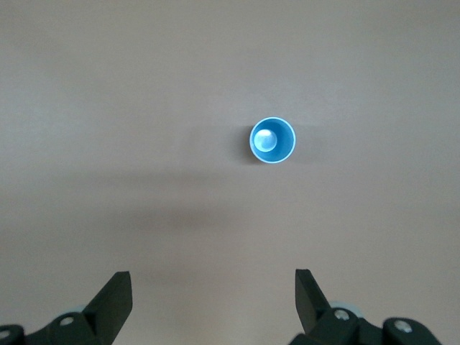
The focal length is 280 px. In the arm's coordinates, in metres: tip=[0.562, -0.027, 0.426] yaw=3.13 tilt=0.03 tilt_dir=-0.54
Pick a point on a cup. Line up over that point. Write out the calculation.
Cup: at (272, 139)
Where the gripper would land: (230, 181)
Error right in the picture ~ 0.089 m
Error up in the picture ~ 0.087 m
Picture right, in the arm's axes = (cos(yaw), sin(yaw)) = (cos(3.13), sin(3.13)) = (-1.000, 0.012)
Picture up, in the arm's axes = (-sin(yaw), cos(yaw)) = (-0.012, -1.000)
Move = error right * picture right + error up * picture up = 0.089 * (-1.000, 0.012) + 0.087 * (-0.012, -1.000) = (-0.090, -0.086) m
Goal = tip + move = (0.562, -0.027) + (-0.090, -0.086) = (0.472, -0.113) m
Length of the move = sqrt((-0.090)**2 + (-0.086)**2) = 0.124 m
Lined up already (within 0.02 m)? 0.124 >= 0.02, so no
